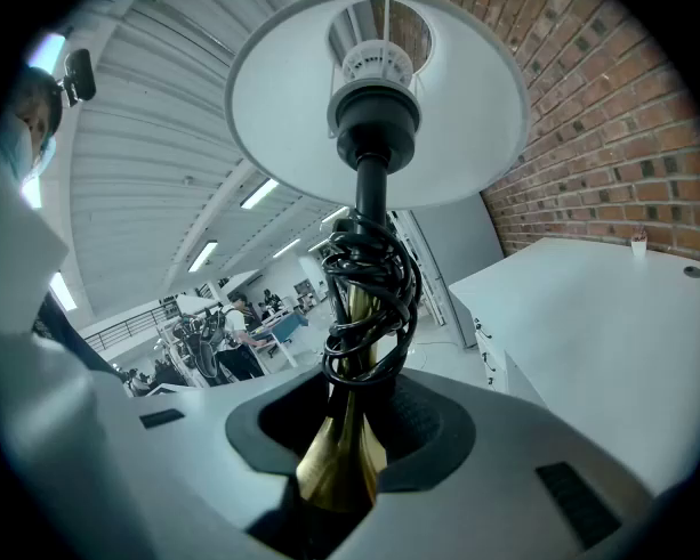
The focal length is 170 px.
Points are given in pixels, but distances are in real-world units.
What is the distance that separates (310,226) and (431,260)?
3.387 meters

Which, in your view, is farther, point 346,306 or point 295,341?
point 295,341

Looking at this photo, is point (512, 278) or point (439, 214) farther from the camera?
point (439, 214)

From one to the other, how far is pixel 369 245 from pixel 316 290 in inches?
167.91

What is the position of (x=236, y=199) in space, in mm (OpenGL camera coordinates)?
(-1856, 1332, -2388)

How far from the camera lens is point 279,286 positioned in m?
4.274

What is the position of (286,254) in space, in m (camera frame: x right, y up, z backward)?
(-1.613, 0.634, -4.181)

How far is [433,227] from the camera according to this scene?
3.497ft

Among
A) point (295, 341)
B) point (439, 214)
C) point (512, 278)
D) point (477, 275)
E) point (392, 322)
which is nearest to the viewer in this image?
point (392, 322)

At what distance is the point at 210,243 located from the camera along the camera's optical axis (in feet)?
8.738

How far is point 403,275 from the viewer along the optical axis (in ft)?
0.305

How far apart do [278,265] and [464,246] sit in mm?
4116

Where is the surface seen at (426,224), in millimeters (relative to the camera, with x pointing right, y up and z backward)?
(513, 376, -1073)

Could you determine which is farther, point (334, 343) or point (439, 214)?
point (439, 214)

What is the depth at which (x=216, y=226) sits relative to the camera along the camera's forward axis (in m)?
2.671

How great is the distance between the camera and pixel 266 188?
6.950ft

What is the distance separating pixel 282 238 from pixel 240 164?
213.4 cm

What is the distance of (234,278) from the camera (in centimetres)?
395.3

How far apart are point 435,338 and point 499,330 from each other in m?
1.772

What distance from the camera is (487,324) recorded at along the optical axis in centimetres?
41.1

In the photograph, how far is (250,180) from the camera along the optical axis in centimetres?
220.1

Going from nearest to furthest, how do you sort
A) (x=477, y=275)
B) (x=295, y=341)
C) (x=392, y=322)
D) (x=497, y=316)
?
(x=392, y=322)
(x=497, y=316)
(x=477, y=275)
(x=295, y=341)

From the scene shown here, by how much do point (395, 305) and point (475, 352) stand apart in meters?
1.898
